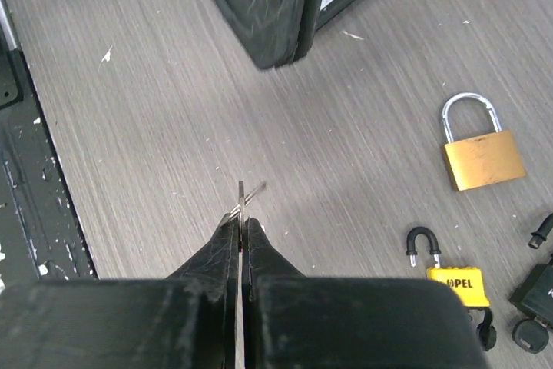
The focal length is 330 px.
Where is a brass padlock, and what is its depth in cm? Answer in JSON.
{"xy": [482, 157], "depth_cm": 33.1}
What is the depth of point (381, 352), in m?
0.030
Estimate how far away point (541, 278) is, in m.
0.310
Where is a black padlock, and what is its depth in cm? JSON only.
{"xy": [541, 297], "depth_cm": 30.4}
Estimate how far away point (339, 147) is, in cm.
36.4
